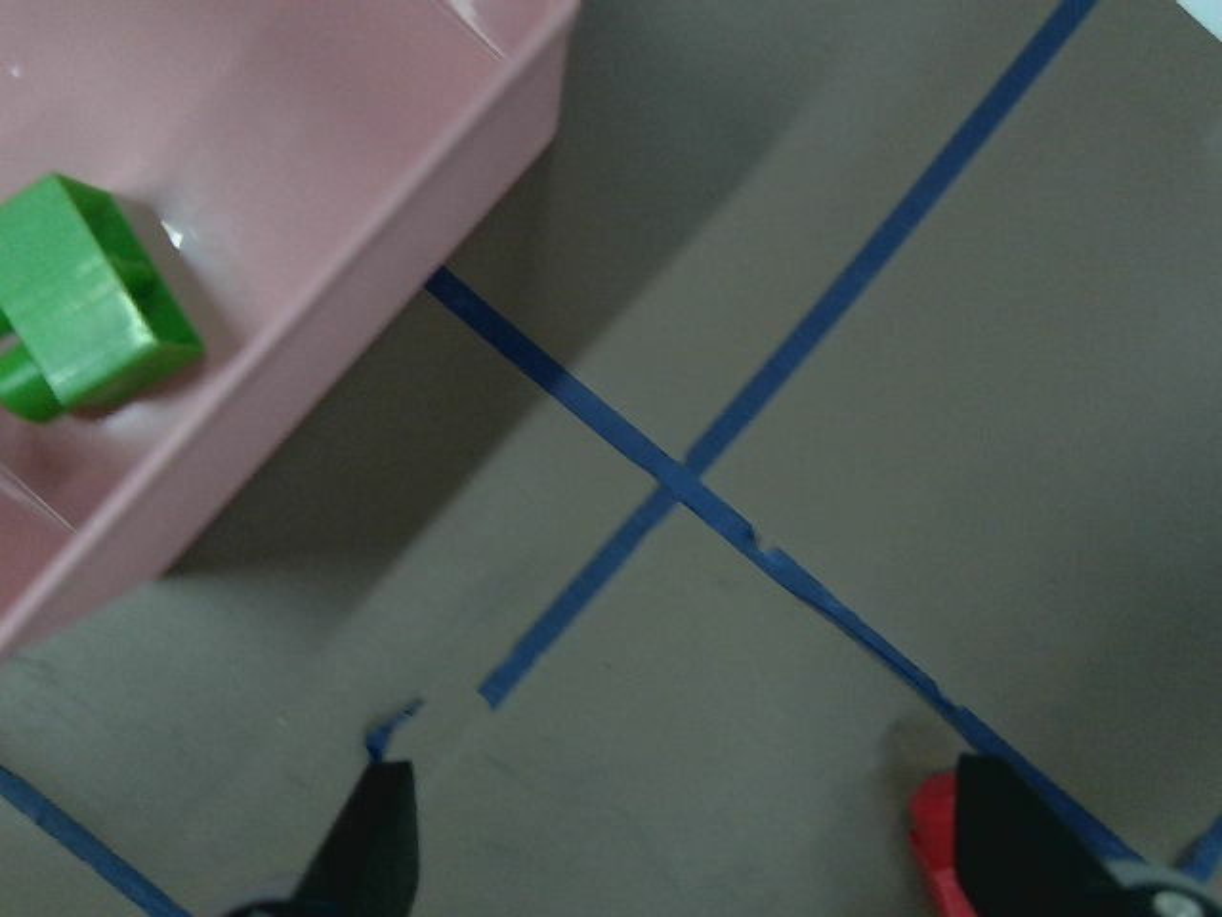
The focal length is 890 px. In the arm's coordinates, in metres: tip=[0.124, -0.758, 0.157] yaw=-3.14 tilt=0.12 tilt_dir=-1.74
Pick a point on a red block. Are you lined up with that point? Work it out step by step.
Red block: pixel (936, 849)
Spot straight below the gripper: (642, 626)
Gap right in the picture ≈ 0.095 m
Gap up in the picture ≈ -0.072 m
Picture right, in the arm's axes = (cos(yaw), sin(yaw)) = (cos(-3.14), sin(-3.14)) = (-1.000, -0.002)
Picture up, in the arm's axes = (-sin(yaw), cos(yaw)) = (0.002, -1.000)
Move = gap right × picture right + gap up × picture up = 0.095 × (-1.000, -0.002) + (-0.072) × (0.002, -1.000) = (-0.095, 0.072) m
Goal = tip + move = (0.124, -0.758) + (-0.095, 0.072) = (0.029, -0.686) m
Distance to move = √((-0.095)² + 0.072²) = 0.119 m
Lined up (within 0.02 m)? 0.119 ≥ 0.02, so no
